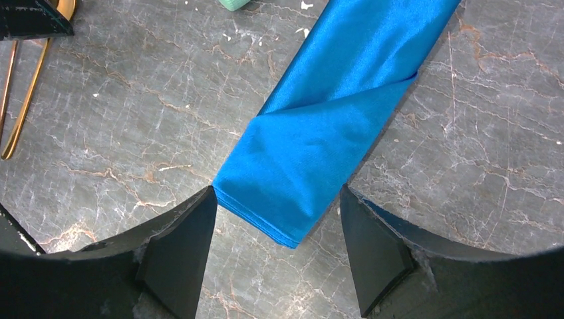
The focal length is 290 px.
How far away from the viewer does point (161, 203) sit? I need it in centimeters. No need to be exact. Answer in JSON.
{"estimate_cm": 27}

Check if point (312, 230) is closer to camera than point (46, 170). Answer in JSON.
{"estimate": true}

How far is point (447, 182) from me, looking through this camera? I need it in centimeters. No need to be exact. Answer in JSON.
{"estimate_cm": 23}

Point (101, 18) and point (447, 182): distance? I need it in centimeters. No need to be exact. Answer in JSON.
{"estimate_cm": 37}

